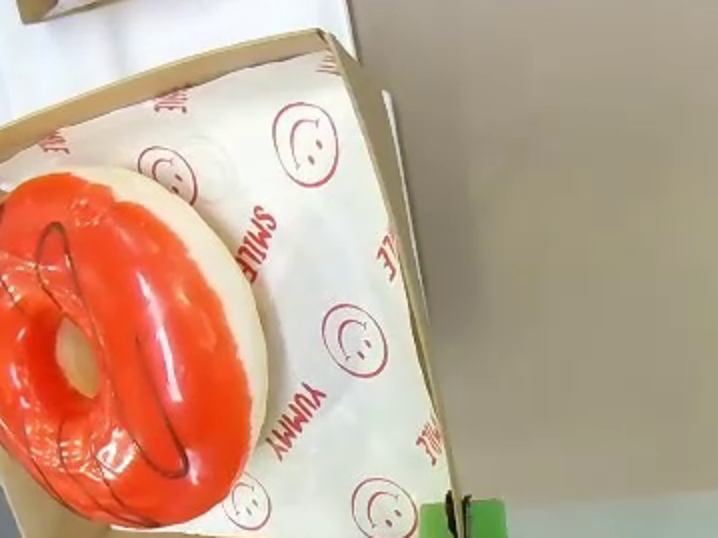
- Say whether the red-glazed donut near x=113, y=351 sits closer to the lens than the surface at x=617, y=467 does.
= yes
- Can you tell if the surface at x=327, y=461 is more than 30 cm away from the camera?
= no
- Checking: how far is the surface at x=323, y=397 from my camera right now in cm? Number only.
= 17.3
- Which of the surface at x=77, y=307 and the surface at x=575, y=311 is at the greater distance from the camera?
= surface at x=575, y=311
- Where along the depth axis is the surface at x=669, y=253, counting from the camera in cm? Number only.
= 41.2
